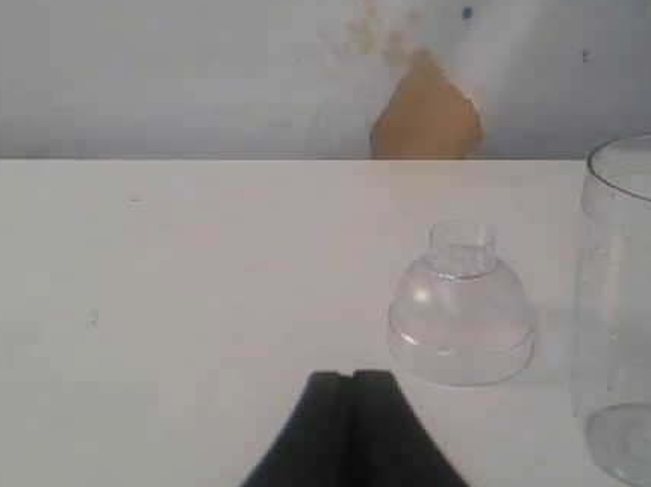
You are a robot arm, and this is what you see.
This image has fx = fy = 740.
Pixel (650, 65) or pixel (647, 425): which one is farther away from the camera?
Pixel (650, 65) is further away.
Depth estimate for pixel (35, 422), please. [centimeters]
Maybe 34.8cm.
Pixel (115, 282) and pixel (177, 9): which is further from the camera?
Pixel (177, 9) is farther.
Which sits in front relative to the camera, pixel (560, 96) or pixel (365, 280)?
Pretty sure it's pixel (365, 280).
